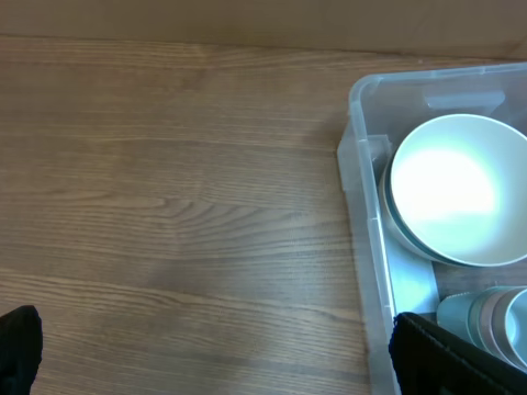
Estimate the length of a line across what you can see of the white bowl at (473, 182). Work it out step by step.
Actual span ~ 16.7 cm
Edge pixels: (471, 115), (471, 264)
Apparent span = 264 - 115 = 149 px
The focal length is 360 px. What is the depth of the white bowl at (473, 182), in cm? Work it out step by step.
Depth = focal length * actual span / apparent span = 360 * 16.7 / 149 = 40.3 cm
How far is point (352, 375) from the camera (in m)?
0.430
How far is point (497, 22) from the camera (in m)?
0.450
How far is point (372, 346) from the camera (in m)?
0.429
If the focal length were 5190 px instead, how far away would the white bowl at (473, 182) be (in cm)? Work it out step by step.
Depth = focal length * actual span / apparent span = 5190 * 16.7 / 149 = 581.7 cm
